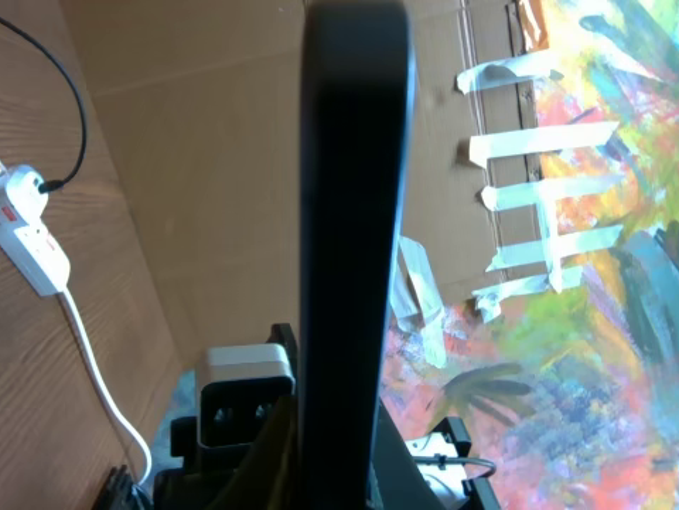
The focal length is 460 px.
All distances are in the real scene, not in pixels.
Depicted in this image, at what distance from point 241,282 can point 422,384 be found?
0.488 meters

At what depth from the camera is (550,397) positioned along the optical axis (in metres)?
1.143

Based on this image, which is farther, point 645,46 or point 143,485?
point 645,46

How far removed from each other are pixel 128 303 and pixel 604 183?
1.002 metres

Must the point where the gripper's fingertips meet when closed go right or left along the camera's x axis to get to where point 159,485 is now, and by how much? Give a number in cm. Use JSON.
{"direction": "left", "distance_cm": 8.0}

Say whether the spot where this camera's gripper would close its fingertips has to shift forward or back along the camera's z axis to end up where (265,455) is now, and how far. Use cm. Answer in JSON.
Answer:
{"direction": "back", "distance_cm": 2.5}

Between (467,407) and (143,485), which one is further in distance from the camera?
(467,407)

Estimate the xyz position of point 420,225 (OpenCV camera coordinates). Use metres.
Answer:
(0.172, -0.062, 0.996)

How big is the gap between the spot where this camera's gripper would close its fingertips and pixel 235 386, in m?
0.110

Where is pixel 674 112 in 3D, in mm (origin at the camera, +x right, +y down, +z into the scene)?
(708, -302, 1007)

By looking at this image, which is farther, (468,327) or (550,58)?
(468,327)

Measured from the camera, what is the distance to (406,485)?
64 millimetres

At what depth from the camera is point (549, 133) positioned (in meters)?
0.983

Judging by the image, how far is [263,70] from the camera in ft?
2.870

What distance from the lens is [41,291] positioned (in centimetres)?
51.5

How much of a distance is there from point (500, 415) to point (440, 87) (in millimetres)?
779

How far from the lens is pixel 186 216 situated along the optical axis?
919 mm

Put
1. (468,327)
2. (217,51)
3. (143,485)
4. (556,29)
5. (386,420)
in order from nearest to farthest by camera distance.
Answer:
(386,420) < (143,485) < (217,51) < (556,29) < (468,327)

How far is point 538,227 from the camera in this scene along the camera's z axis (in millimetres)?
1031

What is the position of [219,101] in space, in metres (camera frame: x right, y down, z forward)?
(-0.233, -0.298, 0.879)

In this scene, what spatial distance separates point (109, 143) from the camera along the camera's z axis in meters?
0.870

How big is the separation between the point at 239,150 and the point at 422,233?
419 mm

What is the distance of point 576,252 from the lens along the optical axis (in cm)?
105.8

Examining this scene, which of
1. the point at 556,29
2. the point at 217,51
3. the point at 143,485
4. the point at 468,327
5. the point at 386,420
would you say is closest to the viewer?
the point at 386,420

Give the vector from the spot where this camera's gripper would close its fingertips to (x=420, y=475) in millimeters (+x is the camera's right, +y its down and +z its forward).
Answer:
(18, -2, -29)

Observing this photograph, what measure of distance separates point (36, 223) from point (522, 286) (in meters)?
0.948

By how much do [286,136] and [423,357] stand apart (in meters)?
0.582
